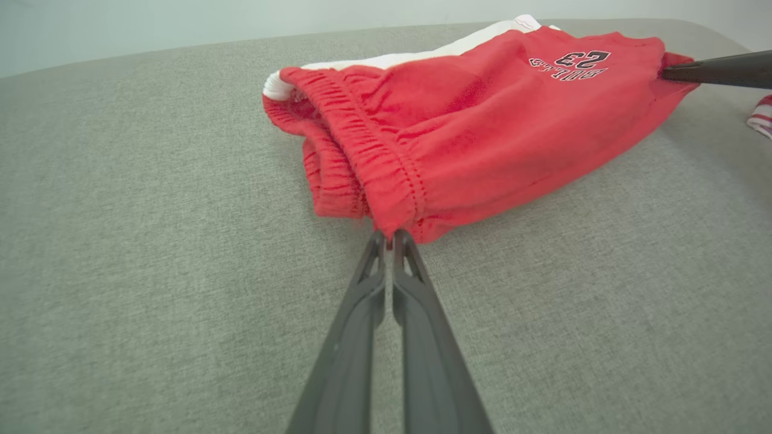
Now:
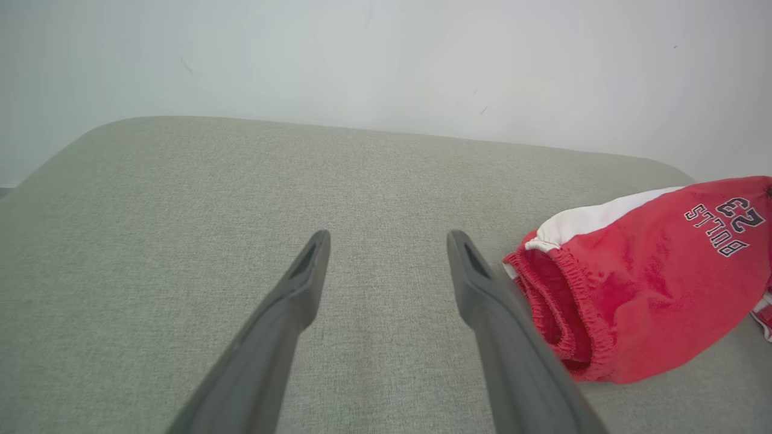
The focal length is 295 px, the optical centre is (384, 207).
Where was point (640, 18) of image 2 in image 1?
out of view
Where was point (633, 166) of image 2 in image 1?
[668, 30]
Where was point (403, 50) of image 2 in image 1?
out of view
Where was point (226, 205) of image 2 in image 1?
[67, 236]
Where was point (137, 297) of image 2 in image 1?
out of view
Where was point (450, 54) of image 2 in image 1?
out of view
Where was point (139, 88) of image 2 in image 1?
out of view
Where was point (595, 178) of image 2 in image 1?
hidden
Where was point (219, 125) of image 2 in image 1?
[60, 77]
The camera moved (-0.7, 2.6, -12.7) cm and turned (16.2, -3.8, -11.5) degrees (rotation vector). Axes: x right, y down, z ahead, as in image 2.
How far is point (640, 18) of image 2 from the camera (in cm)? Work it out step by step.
Same point in image 1: out of view, so can't triangulate
Depth by eye ≈ 53.8 cm
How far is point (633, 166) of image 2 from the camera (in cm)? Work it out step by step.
Same point in image 1: (668, 30)
Lens distortion: too large to triangulate
Depth by eye ≈ 52.0 cm
